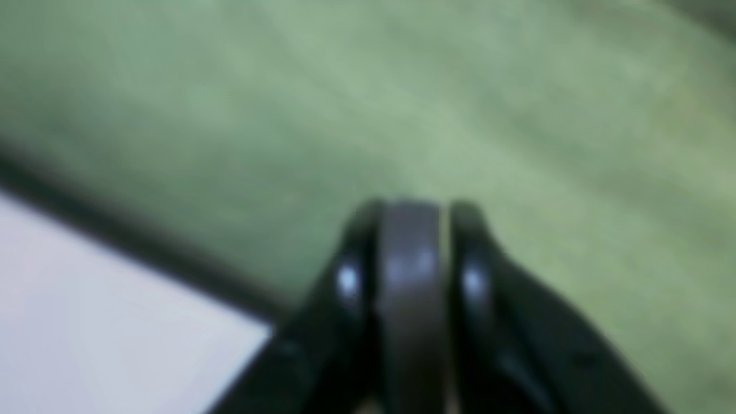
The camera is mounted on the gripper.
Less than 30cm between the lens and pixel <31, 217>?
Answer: yes
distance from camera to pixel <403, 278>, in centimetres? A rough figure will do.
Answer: 9
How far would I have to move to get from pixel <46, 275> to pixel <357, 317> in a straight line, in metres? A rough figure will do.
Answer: 0.07
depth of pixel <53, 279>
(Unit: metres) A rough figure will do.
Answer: 0.14
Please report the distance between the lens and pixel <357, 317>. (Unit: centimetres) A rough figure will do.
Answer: 9
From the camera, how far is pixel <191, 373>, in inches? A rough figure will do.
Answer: 5
